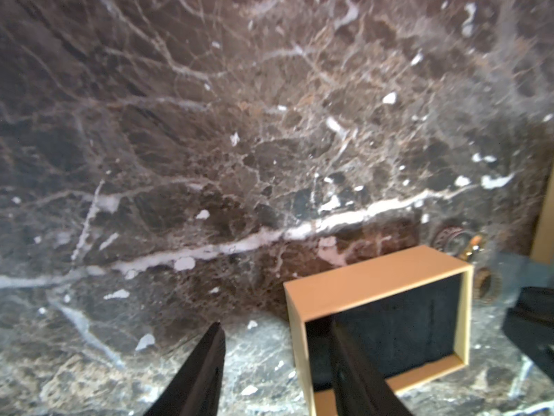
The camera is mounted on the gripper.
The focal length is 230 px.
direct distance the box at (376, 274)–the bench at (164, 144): 100 mm
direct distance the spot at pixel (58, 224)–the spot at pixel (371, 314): 123 mm
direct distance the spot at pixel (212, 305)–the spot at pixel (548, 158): 197 mm
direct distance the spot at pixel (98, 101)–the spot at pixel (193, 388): 91 mm
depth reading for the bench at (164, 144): 87 mm
